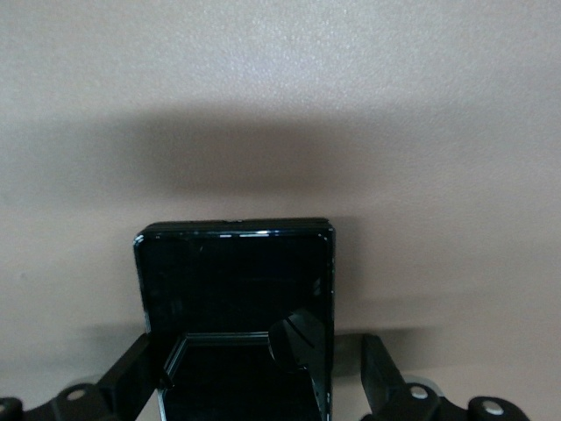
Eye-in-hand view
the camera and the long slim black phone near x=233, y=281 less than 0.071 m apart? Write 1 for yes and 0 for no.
0

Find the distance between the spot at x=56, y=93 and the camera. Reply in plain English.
Close to 0.106 m.

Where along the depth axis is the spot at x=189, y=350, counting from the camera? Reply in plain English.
That's 0.130 m.

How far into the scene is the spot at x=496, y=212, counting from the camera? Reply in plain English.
The spot at x=496, y=212 sits about 0.122 m away.

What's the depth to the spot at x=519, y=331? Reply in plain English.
The camera is 0.140 m from the spot at x=519, y=331.

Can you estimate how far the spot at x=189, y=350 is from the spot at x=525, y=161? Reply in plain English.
They're about 0.140 m apart.

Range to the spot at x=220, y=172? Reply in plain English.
Looks like 0.116 m.

